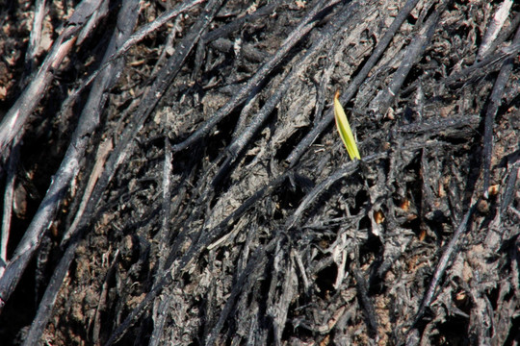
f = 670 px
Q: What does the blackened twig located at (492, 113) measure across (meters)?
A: approximately 0.004 meters
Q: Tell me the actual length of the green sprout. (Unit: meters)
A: approximately 0.029 meters
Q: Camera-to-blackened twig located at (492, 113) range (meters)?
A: approximately 0.291 meters
